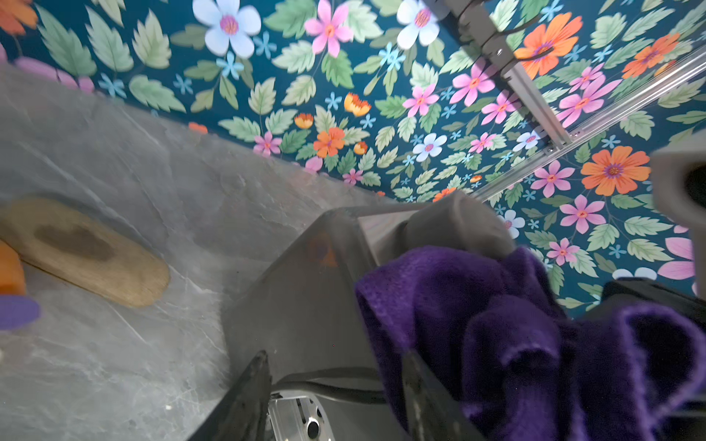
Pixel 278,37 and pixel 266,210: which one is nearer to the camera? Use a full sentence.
Comparing how far pixel 278,37 and pixel 266,210 are from the camera, the nearer is pixel 278,37.
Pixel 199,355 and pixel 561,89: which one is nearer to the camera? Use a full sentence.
Comparing how far pixel 199,355 and pixel 561,89 are from the camera, the nearer is pixel 199,355.
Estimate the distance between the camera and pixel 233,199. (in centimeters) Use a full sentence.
The picture puts pixel 233,199 at a depth of 44.3 centimeters.
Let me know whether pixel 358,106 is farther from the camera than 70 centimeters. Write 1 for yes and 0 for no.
0
